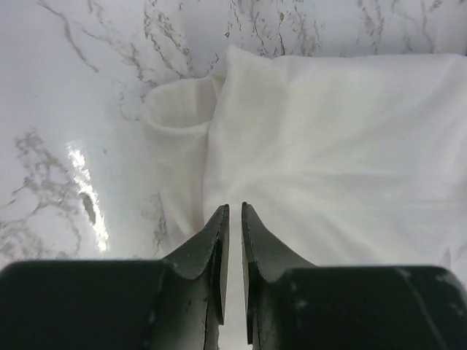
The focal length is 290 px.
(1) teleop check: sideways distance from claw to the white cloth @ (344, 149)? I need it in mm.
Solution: 72 to the right
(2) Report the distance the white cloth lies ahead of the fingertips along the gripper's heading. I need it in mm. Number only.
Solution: 52
